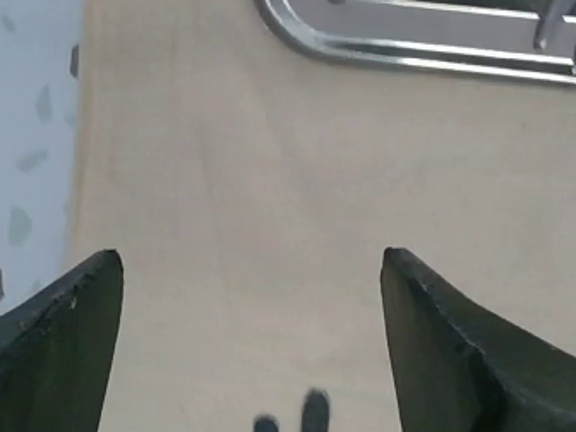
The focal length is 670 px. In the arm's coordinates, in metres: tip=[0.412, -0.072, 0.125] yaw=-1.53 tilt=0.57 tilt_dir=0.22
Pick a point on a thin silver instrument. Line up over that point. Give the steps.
Thin silver instrument: pixel (316, 407)
Going straight down, the gripper lands at: (296, 131)
Error right in the picture ≈ 0.010 m
Error up in the picture ≈ -0.123 m
Picture right, in the arm's axes = (cos(yaw), sin(yaw)) = (cos(-1.53), sin(-1.53)) = (0.041, -0.999)
Picture up, in the arm's axes = (-sin(yaw), cos(yaw)) = (0.999, 0.041)
Move = error right * picture right + error up * picture up = 0.010 * (0.041, -0.999) + (-0.123) * (0.999, 0.041) = (-0.122, -0.015) m
Goal = tip + move = (0.412, -0.072) + (-0.122, -0.015) = (0.290, -0.087) m
Length of the move = sqrt((-0.122)^2 + (-0.015)^2) = 0.123 m
Lined up before moving (within 0.02 m)? 0.123 >= 0.02, so no
